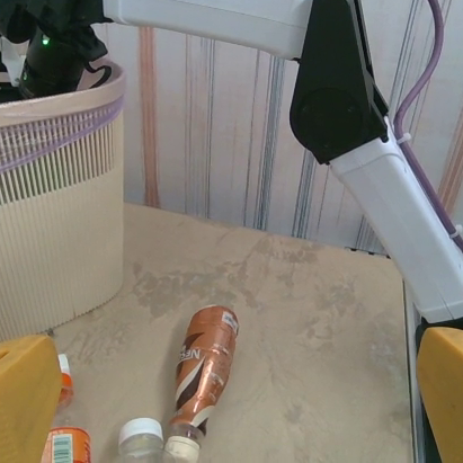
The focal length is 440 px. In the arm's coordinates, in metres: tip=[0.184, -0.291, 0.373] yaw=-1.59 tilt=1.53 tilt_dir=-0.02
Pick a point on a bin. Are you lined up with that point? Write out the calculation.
Bin: at (10, 215)
Where the gripper would land if lowered vertically: below the picture
Gap right in the picture ~ -0.218 m
Gap up in the picture ~ 0.309 m
Picture right, in the arm's axes = (cos(yaw), sin(yaw)) = (cos(-1.59), sin(-1.59)) = (-0.019, -1.000)
Picture up, in the arm's axes = (-sin(yaw), cos(yaw)) = (1.000, -0.019)
Move = gap right * picture right + gap up * picture up = -0.218 * (-0.019, -1.000) + 0.309 * (1.000, -0.019) = (0.313, 0.212) m
Target = tip + move = (0.184, -0.291) + (0.313, 0.212) = (0.497, -0.079) m
Distance to move = sqrt(0.313**2 + 0.212**2) = 0.378 m
Lined up (within 0.02 m)? 0.378 >= 0.02, so no
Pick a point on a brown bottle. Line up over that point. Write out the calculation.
Brown bottle: at (204, 366)
Where the gripper would land if lowered vertically: below the picture
Gap right in the picture ~ -0.017 m
Gap up in the picture ~ 0.247 m
Picture right, in the arm's axes = (cos(yaw), sin(yaw)) = (cos(-1.59), sin(-1.59)) = (-0.019, -1.000)
Picture up, in the arm's axes = (-sin(yaw), cos(yaw)) = (1.000, -0.019)
Move = gap right * picture right + gap up * picture up = -0.017 * (-0.019, -1.000) + 0.247 * (1.000, -0.019) = (0.247, 0.012) m
Target = tip + move = (0.184, -0.291) + (0.247, 0.012) = (0.431, -0.279) m
Distance to move = sqrt(0.247**2 + 0.012**2) = 0.247 m
Lined up already (within 0.02 m)? 0.247 >= 0.02, so no
